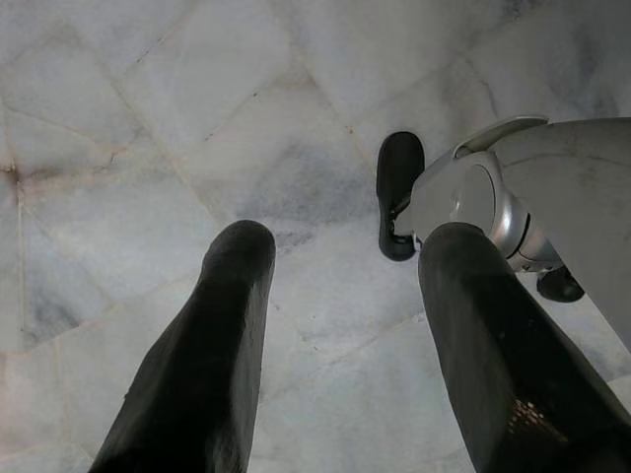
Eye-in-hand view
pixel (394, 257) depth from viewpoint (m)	0.59
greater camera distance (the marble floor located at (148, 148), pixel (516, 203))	marble floor located at (148, 148)
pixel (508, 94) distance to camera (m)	0.56
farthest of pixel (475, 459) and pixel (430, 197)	pixel (430, 197)
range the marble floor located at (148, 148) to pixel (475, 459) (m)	0.61
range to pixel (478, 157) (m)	0.25
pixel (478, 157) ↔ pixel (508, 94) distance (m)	0.38
